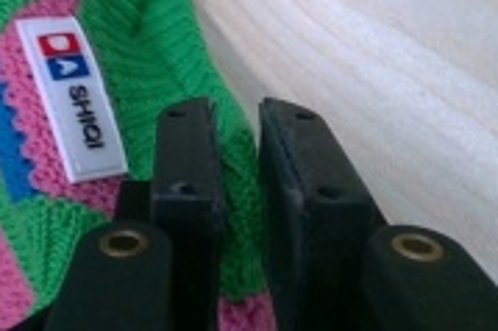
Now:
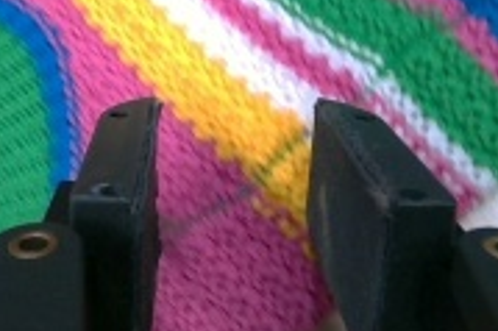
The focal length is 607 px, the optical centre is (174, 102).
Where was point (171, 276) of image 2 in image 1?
out of view
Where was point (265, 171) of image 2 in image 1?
out of view
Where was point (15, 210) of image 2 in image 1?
out of view
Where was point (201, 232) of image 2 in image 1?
out of view
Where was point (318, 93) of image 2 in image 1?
out of view
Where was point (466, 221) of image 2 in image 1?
on the gripper
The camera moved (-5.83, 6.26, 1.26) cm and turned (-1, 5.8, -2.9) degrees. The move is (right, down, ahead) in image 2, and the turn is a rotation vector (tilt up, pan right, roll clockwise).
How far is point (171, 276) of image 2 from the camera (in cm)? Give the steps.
In image 1: out of view, so can't triangulate
Depth by eye ≈ 9.3 cm
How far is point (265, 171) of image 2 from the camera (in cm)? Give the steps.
In image 1: out of view, so can't triangulate
Depth by eye ≈ 9.7 cm
